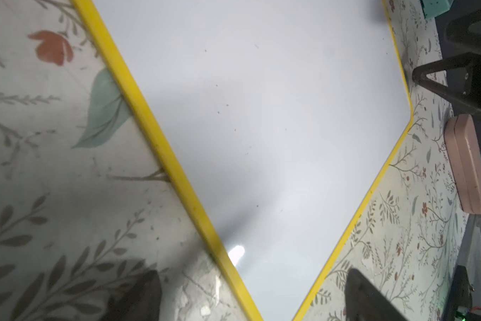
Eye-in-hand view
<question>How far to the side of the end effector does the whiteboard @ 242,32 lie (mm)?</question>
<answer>5 mm left</answer>
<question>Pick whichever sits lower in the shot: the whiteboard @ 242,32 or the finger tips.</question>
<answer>the finger tips</answer>
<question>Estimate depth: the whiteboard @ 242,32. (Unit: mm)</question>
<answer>137 mm</answer>
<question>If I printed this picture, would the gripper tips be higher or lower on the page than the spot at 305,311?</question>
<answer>higher</answer>
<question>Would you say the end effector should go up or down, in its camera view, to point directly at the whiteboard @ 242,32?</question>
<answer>up</answer>
